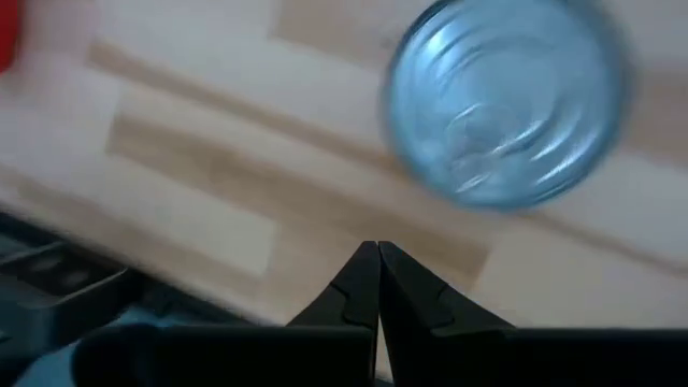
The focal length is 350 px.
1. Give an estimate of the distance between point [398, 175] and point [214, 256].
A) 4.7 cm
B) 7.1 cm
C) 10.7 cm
C
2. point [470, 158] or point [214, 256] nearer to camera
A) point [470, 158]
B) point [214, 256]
A
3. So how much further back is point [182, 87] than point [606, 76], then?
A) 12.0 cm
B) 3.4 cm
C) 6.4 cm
C
